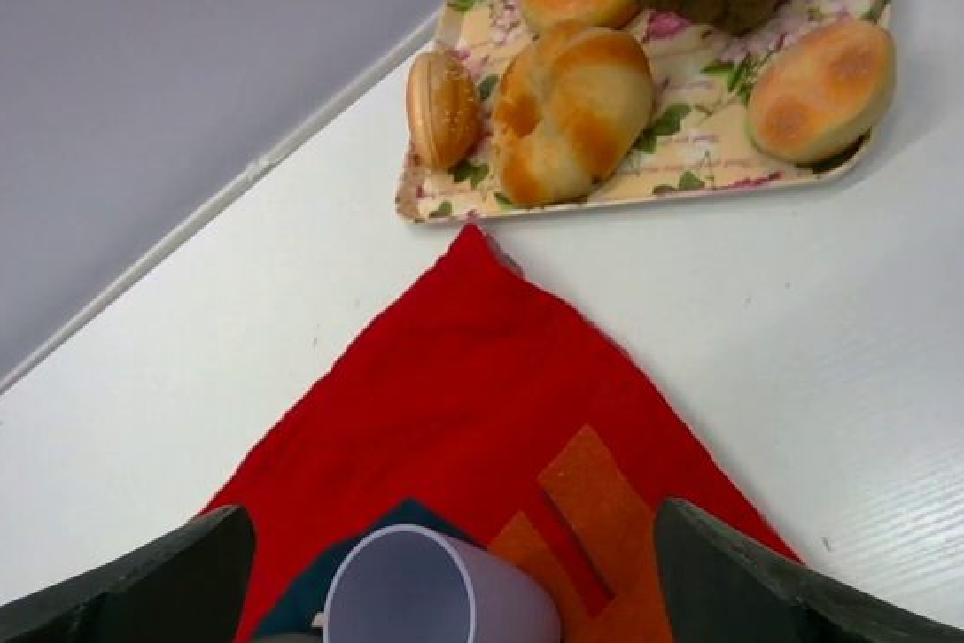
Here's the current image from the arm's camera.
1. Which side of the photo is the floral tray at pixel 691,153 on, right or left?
right
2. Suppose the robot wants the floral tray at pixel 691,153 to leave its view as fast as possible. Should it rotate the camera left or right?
left
